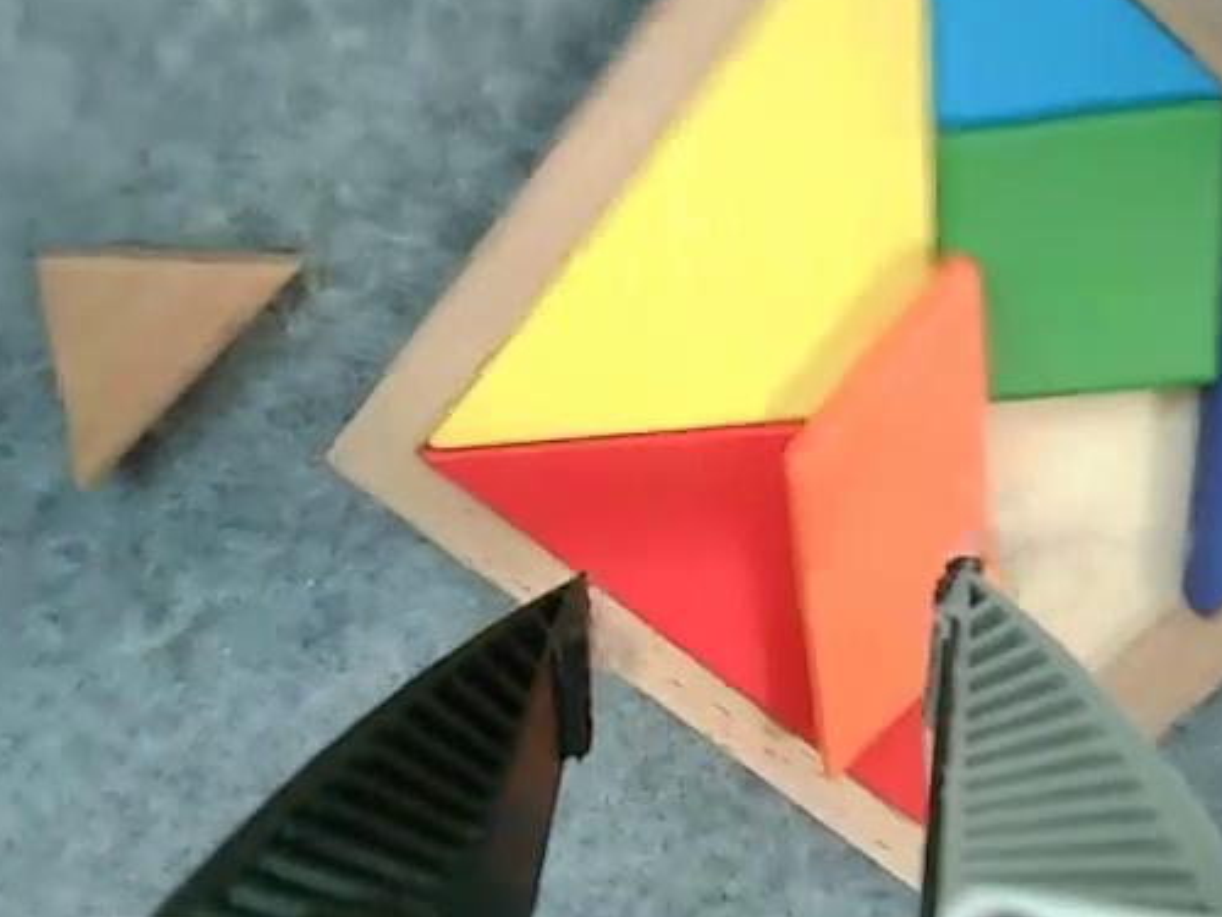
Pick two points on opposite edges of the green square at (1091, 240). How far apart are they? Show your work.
Real size ≈ 3.4 cm
Edges: (1082, 118), (1104, 388)
Size in pixels = √((1104 − 1082)² + (388 − 118)²) = 271 px
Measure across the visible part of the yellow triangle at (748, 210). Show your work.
Real size ≈ 3.6 cm
Edges: (660, 144), (891, 317)
Size in pixels = √((891 − 660)² + (317 − 144)²) = 289 px
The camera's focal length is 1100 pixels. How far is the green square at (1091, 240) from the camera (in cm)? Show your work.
Distance from the camera = focal length × real size ÷ size in pixels = 1100 × 3.4 ÷ 271 = 13.8 cm
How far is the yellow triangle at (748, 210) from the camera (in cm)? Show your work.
Distance from the camera = focal length × real size ÷ size in pixels = 1100 × 3.6 ÷ 289 = 13.7 cm
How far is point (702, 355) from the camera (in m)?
0.144
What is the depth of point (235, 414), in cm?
15.9
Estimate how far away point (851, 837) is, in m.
0.175
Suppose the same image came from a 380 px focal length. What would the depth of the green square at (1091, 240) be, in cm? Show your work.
Distance from the camera = focal length × real size ÷ size in pixels = 380 × 3.4 ÷ 271 = 4.8 cm
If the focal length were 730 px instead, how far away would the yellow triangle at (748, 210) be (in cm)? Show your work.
Distance from the camera = focal length × real size ÷ size in pixels = 730 × 3.6 ÷ 289 = 9.1 cm
